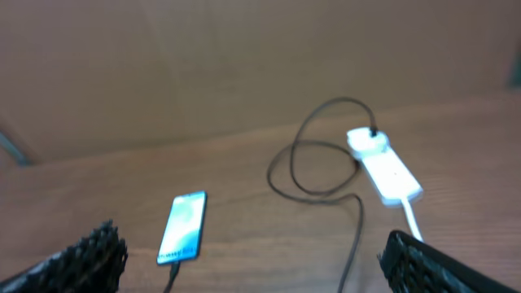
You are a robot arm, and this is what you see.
Input: To get my fingers lined up with the phone at (181, 237), which way and how far do I move sideways?
A) 0.141 meters to the left
B) 0.141 meters to the right
Output: A)
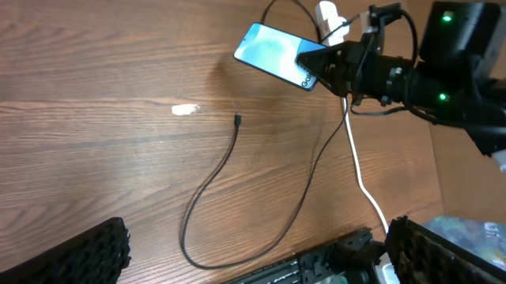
Input: To get my fingers lined up with the phone, which way and how far do I move sideways?
A) 0.027 meters to the right
B) 0.027 meters to the left
Output: A)
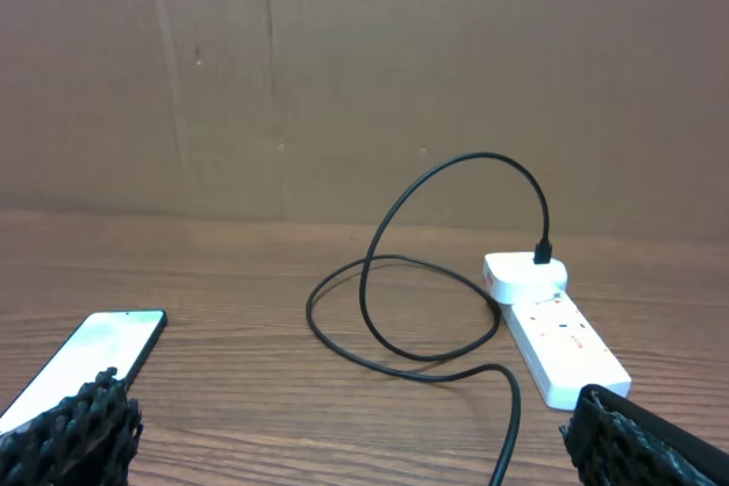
Input: To get my fingers lined up with the phone, which way and how far do I move sideways?
A) 0.219 meters to the right
B) 0.219 meters to the left
Output: B)
